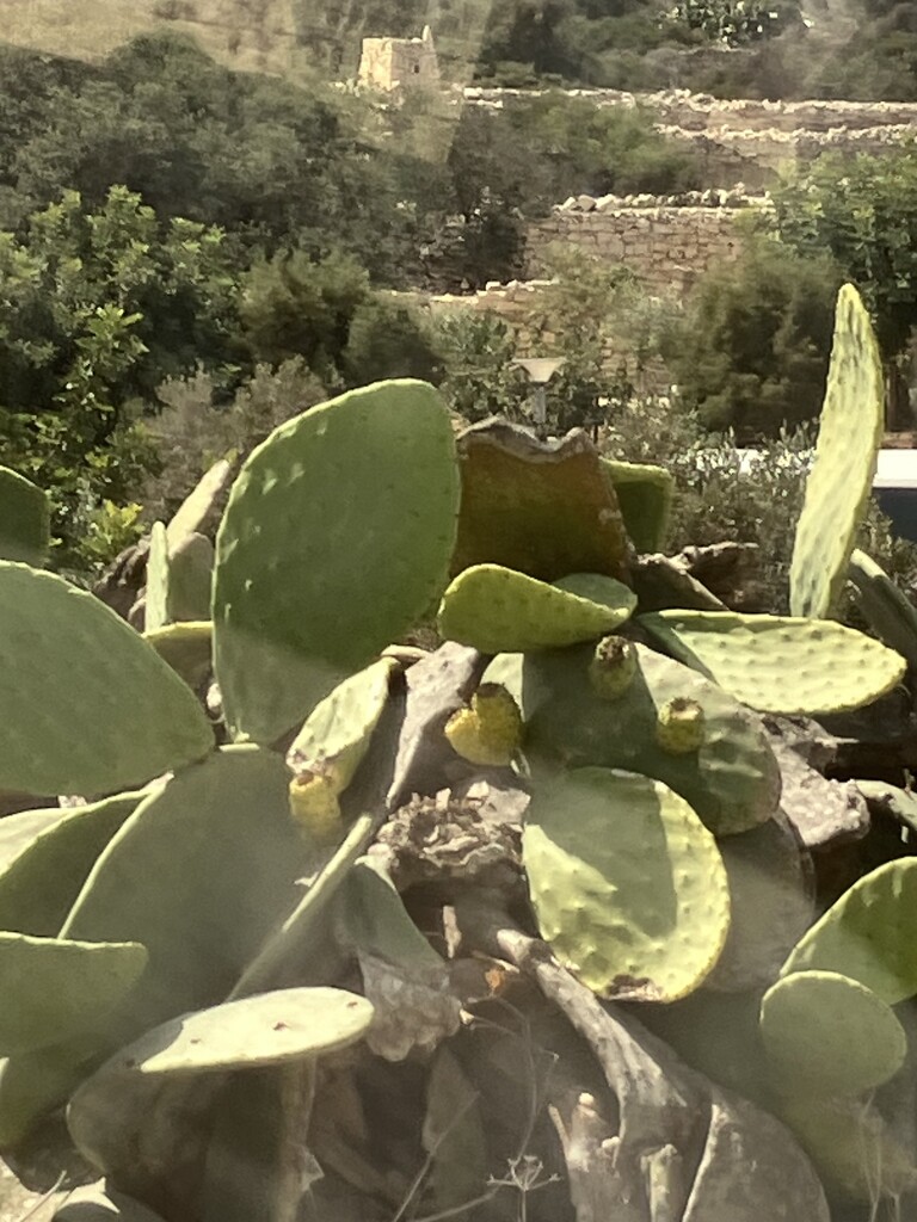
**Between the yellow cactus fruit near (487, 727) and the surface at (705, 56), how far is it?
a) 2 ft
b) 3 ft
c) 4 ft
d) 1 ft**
c

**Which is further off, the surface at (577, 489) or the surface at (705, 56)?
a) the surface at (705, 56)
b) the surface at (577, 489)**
a

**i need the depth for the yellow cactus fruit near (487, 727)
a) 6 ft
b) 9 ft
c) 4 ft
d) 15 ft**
a

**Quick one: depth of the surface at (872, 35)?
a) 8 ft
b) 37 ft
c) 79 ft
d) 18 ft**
a

